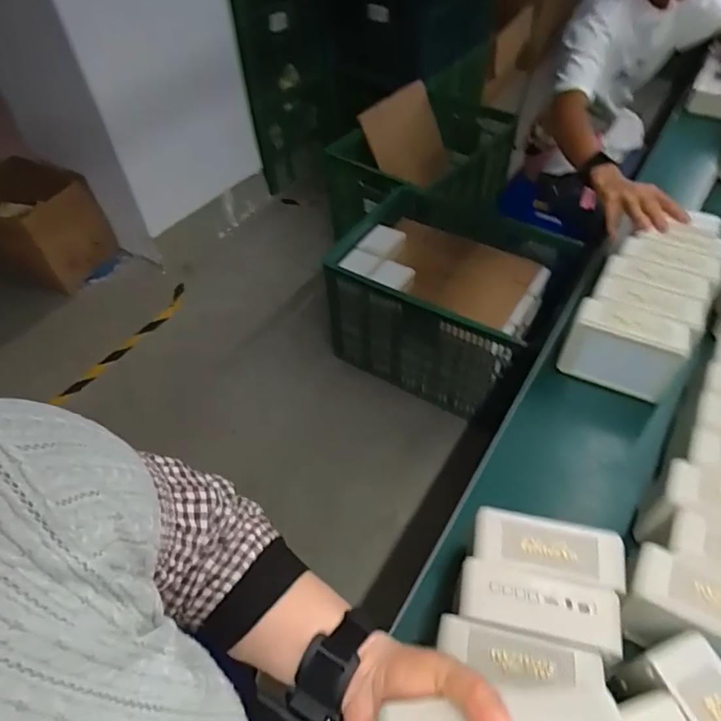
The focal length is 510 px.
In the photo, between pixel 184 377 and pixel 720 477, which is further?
pixel 184 377

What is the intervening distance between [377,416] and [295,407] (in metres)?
0.35

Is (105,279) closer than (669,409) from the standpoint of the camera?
No

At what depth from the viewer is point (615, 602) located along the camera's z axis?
45.5 centimetres

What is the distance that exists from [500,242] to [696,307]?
1082 mm

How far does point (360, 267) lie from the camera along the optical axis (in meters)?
1.50

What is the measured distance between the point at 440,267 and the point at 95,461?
1.46m

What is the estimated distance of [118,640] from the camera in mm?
211

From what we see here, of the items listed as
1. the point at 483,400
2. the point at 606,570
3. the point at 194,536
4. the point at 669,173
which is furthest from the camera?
the point at 483,400

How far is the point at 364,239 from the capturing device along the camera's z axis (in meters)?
1.62

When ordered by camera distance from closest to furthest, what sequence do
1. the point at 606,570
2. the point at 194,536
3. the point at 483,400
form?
the point at 194,536, the point at 606,570, the point at 483,400

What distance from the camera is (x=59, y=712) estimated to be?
0.602 ft

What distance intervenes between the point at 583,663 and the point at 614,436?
371 mm

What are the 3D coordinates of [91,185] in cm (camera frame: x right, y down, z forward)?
(-108.5, -70.5, 206.3)

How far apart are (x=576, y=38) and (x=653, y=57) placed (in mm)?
352

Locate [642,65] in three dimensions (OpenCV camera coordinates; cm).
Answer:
(72.5, -75.7, 131.5)

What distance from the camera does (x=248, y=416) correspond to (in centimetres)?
200.3

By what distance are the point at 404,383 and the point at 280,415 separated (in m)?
0.54

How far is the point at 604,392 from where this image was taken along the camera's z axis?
72.9cm

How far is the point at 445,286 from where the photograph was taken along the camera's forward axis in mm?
1579

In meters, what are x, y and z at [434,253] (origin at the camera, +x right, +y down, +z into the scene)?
(0.238, -0.343, 1.643)

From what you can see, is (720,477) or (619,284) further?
(619,284)

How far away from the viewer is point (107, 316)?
6.507ft
